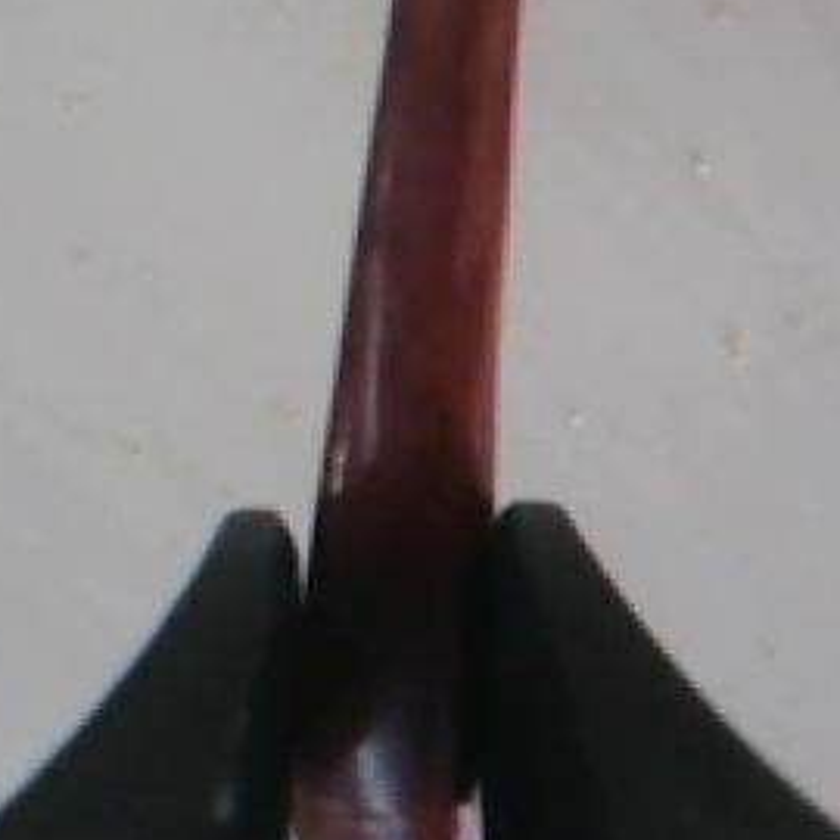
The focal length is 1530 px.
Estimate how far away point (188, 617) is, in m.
0.097
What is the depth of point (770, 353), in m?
0.238
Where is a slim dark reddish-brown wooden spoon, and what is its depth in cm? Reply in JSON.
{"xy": [412, 437], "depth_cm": 10.8}
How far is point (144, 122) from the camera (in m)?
0.240
